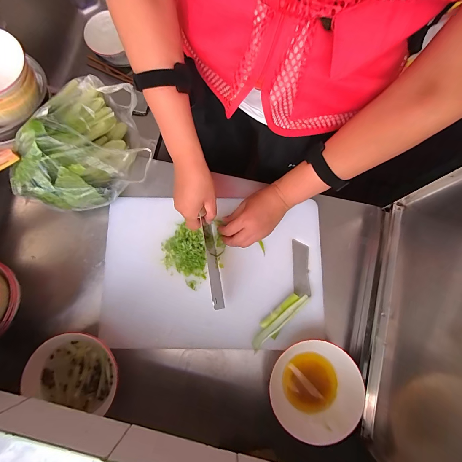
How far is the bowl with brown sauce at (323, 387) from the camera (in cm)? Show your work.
Edge pixels: (316, 340), (316, 446)
Actual size ≈ 18.7 cm
Size in the image = 446 - 340 = 106 px
Focal length ≈ 260 px
Depth = focal length * actual size / size in the image = 260 * 18.7 / 106 = 45.9 cm
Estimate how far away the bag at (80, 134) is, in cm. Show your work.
Edge pixels: (14, 147), (150, 147)
Actual size ≈ 26.0 cm
Size in the image = 150 - 14 = 136 px
Depth = focal length * actual size / size in the image = 260 * 26.0 / 136 = 49.7 cm
